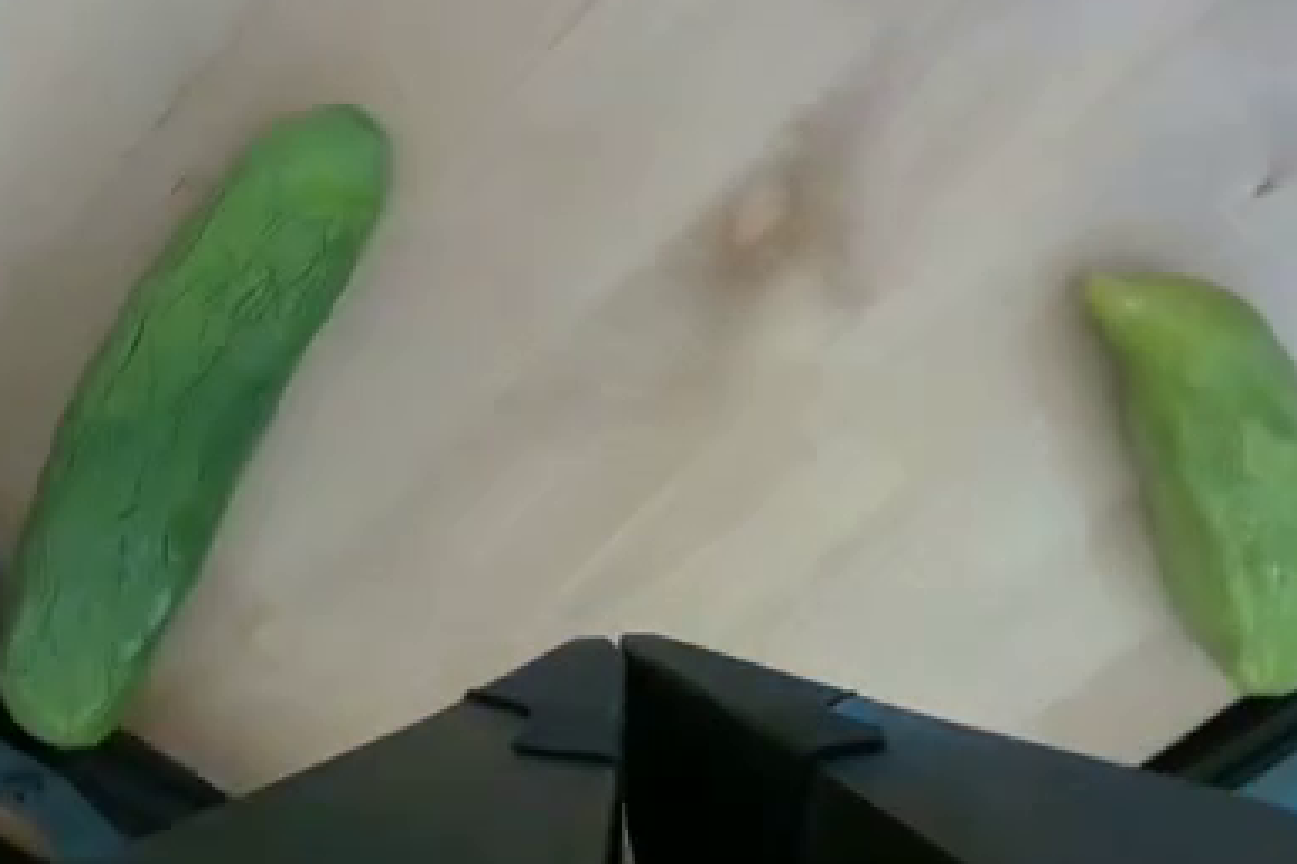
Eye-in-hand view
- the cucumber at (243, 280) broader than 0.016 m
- yes
